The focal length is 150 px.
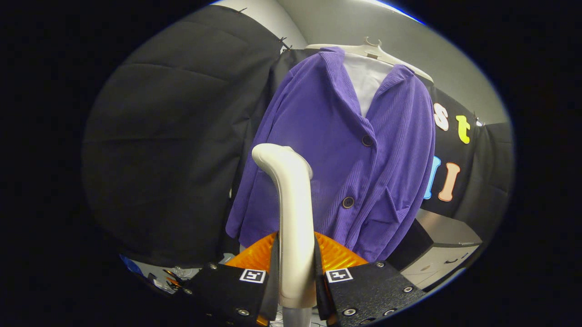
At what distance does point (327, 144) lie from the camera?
0.796ft

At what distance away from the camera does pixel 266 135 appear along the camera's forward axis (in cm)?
27.5

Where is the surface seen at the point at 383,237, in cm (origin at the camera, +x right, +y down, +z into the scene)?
(17.7, 15.6, 23.1)

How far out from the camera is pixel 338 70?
21.0 centimetres

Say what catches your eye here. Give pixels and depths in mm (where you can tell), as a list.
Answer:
- hanger (371, 51)
- steamer (291, 213): 122 mm
- purple jacket (346, 159): 234 mm

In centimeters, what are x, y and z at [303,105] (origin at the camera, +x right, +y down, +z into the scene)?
(1.4, -13.3, 24.9)

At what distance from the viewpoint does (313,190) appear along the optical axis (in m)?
0.250

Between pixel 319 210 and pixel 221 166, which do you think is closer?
pixel 319 210

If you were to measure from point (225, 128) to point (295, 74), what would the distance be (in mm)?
545

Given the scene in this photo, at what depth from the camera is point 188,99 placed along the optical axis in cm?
43.1

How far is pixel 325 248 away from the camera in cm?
10.3

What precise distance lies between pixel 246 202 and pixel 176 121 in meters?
0.514

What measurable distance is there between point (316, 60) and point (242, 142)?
2.031 ft

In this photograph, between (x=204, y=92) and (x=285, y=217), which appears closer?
(x=285, y=217)

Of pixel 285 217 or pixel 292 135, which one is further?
pixel 292 135

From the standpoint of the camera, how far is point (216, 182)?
705 mm

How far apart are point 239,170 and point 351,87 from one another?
2.335ft

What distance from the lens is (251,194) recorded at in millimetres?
275
